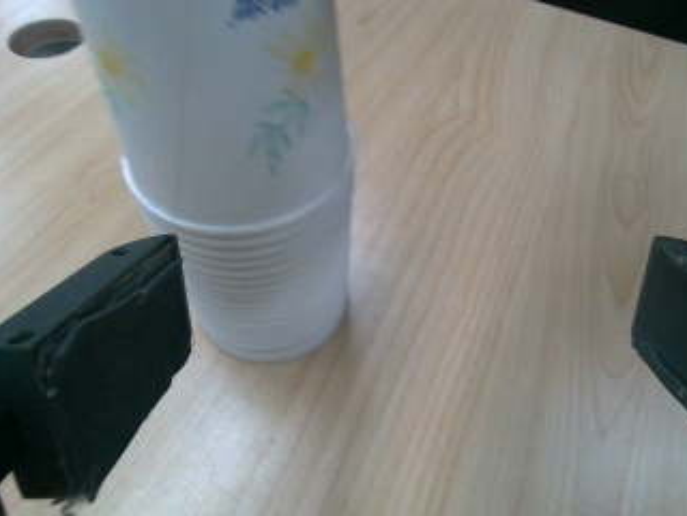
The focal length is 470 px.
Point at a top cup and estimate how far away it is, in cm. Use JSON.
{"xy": [220, 69], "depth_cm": 9.8}
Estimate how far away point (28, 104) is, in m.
0.290
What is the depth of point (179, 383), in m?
0.202
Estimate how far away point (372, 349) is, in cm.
21.9
